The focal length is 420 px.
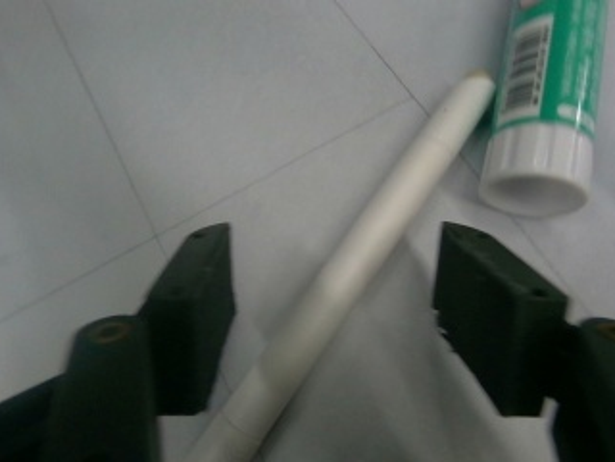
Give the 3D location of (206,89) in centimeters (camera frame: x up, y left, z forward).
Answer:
(4.8, 3.4, 14.0)

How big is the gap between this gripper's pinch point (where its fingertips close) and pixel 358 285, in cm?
1.1

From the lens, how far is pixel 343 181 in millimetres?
126

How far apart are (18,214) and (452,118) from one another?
13.6cm

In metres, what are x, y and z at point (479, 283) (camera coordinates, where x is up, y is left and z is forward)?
(-0.010, -0.031, 0.076)

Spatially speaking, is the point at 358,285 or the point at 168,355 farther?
the point at 358,285

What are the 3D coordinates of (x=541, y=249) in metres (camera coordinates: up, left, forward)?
(-0.005, -0.065, 0.117)

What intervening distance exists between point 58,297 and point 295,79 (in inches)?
3.91

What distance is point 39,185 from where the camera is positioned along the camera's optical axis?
131 millimetres

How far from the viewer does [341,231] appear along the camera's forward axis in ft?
0.398

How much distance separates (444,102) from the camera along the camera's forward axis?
0.414 ft

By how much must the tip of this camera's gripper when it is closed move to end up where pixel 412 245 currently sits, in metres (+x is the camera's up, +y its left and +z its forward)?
(0.002, -0.024, 0.006)

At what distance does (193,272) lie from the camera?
0.245 ft

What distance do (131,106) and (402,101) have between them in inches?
3.54

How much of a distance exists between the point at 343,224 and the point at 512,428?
6.7cm

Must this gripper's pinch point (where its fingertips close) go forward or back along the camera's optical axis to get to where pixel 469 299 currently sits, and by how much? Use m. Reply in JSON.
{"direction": "back", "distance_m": 0.033}

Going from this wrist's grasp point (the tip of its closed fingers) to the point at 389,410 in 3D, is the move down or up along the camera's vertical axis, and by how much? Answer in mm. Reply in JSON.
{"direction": "down", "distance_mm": 39}

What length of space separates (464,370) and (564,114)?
6.8 centimetres

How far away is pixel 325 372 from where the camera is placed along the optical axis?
0.357 ft

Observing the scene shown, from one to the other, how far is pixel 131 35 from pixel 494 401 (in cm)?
15.8

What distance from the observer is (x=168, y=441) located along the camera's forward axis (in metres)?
0.104

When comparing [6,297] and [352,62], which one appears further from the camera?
[352,62]

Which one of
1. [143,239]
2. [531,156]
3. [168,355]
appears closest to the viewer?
[168,355]

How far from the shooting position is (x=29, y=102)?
5.57 inches

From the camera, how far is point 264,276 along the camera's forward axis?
0.118m

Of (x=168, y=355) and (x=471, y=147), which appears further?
(x=471, y=147)

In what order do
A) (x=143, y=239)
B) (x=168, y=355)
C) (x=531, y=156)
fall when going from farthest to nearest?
1. (x=143, y=239)
2. (x=531, y=156)
3. (x=168, y=355)
